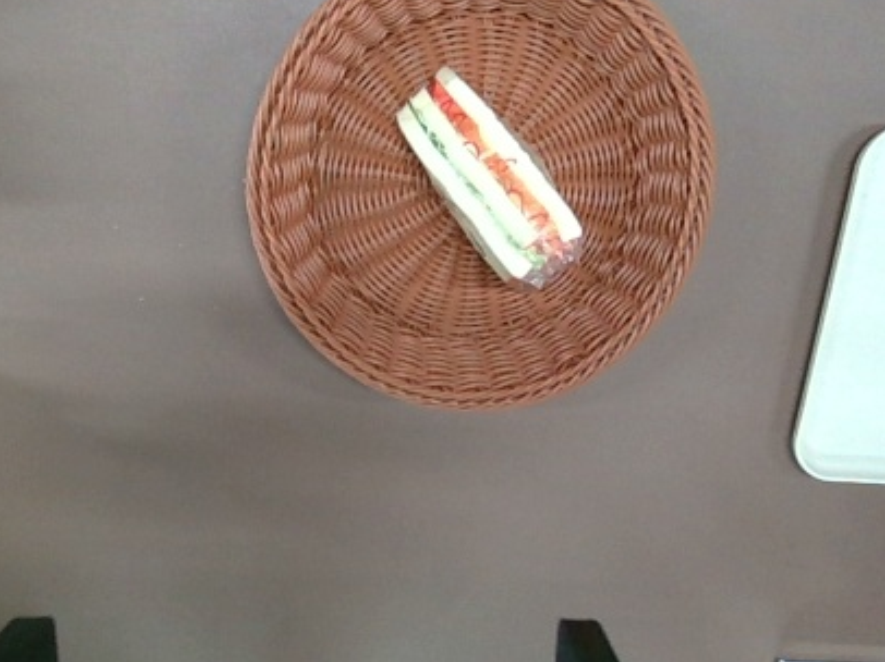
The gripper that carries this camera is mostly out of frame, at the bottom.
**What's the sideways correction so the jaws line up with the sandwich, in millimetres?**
right by 82

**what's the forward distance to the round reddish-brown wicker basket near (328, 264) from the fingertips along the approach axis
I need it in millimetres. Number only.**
430

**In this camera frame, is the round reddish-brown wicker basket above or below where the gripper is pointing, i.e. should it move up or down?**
up

